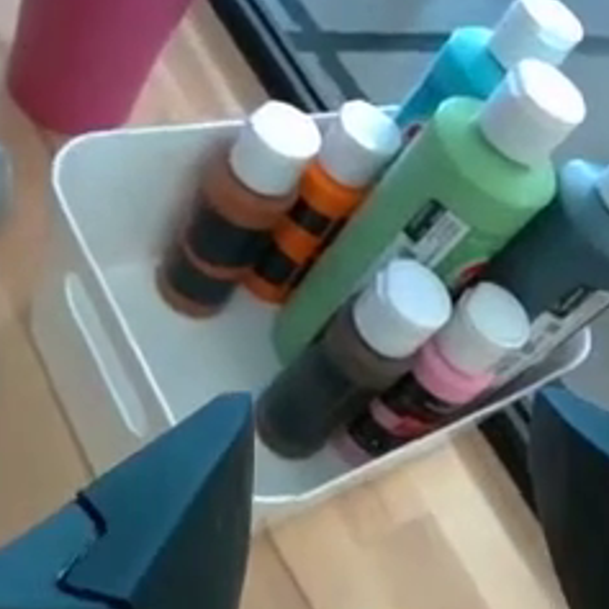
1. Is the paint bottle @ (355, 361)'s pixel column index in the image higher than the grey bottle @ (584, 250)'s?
no
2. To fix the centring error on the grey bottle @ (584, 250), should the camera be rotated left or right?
right
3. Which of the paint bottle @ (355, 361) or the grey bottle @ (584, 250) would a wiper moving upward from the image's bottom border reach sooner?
the paint bottle
